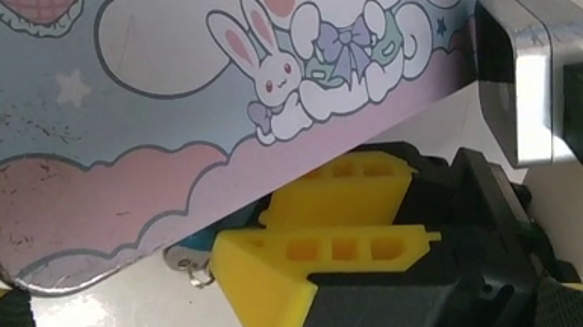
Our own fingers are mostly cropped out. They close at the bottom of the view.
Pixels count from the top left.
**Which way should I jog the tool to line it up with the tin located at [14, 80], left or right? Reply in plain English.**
To line up with the tin located at [14, 80], the gripper must shift left.

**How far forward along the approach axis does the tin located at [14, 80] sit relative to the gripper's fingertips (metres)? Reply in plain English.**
The forward distance from the fingertips along the gripper's axis to the tin located at [14, 80] is 0.008 m.

